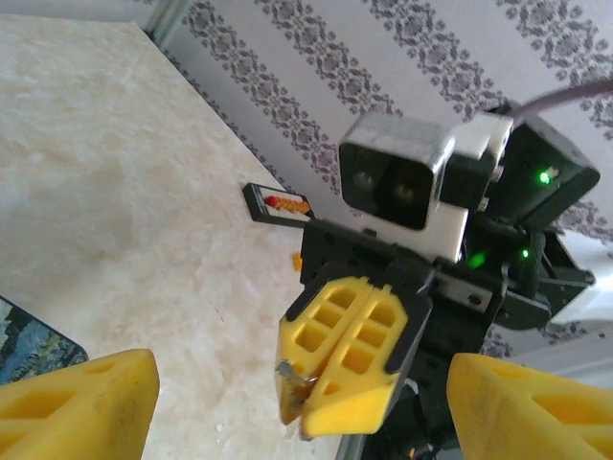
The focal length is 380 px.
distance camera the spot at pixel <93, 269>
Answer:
15.0 in
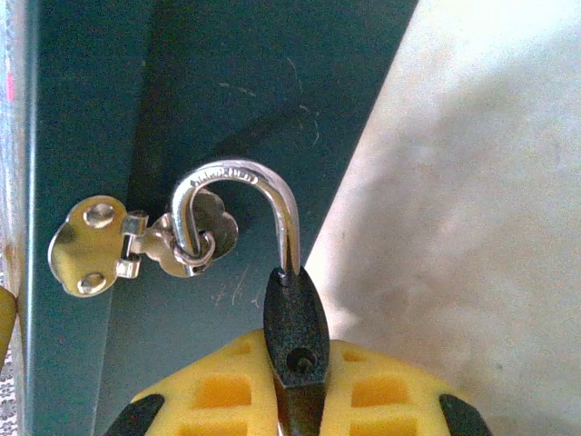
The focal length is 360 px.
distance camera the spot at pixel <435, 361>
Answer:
3.3 in
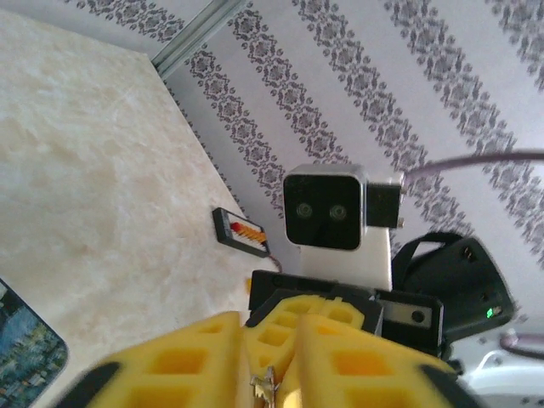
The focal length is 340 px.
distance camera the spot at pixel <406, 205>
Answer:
26.8 in
